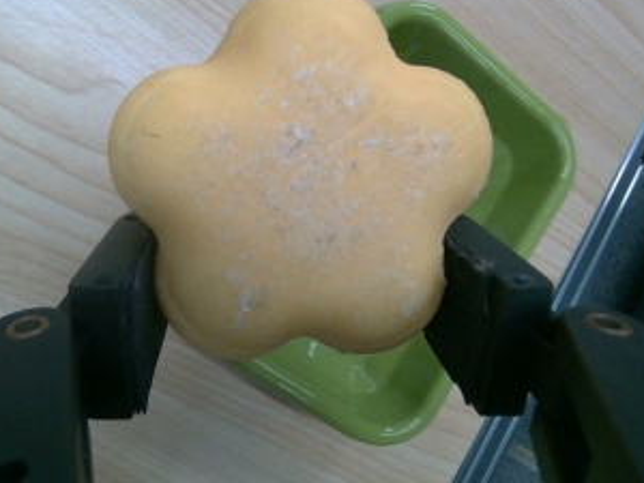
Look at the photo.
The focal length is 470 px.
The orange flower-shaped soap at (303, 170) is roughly 2.3 inches across.
